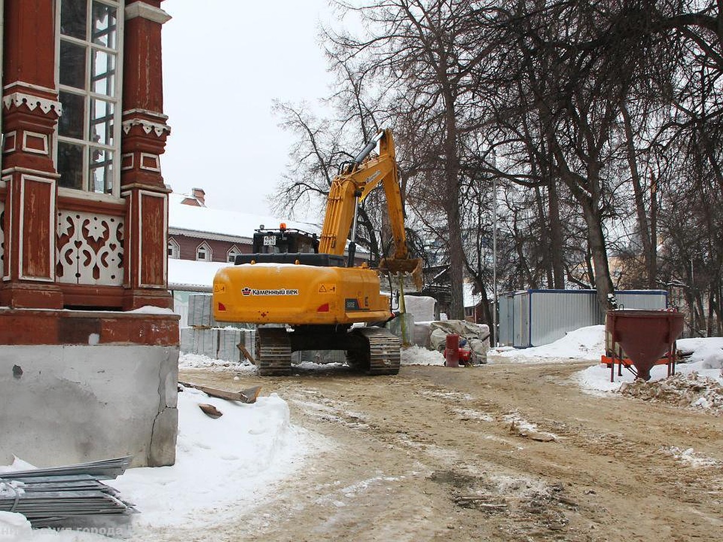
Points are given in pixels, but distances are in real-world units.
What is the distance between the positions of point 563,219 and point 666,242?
25.3 feet

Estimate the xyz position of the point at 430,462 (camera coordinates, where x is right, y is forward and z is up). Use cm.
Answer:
(64, 717, -179)

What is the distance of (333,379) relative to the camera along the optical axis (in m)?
14.4

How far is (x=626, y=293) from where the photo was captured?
29.0 metres

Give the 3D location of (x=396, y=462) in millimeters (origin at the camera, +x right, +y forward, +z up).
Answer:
(322, 7129, -1783)

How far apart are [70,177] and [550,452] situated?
5.21m

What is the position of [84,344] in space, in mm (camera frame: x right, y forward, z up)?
(-2104, 5816, -555)

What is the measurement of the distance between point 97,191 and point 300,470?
2968 mm

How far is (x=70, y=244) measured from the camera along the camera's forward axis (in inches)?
242

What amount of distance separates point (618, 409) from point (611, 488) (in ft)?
14.8

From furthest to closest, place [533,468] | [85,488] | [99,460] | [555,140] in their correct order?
[555,140]
[533,468]
[99,460]
[85,488]

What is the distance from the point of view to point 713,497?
6.00 metres

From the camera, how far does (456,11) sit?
13.2m

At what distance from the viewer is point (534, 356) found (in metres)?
22.6

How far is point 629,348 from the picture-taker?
1271 cm

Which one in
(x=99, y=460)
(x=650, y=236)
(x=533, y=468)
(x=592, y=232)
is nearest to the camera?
(x=99, y=460)

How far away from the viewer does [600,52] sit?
1194cm

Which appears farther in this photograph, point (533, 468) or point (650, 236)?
point (650, 236)

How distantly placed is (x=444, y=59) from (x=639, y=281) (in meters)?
30.7

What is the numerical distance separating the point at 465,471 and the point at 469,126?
9.66 metres

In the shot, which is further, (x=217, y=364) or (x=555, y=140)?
(x=217, y=364)

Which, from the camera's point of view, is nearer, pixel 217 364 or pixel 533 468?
pixel 533 468

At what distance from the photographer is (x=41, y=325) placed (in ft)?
18.4
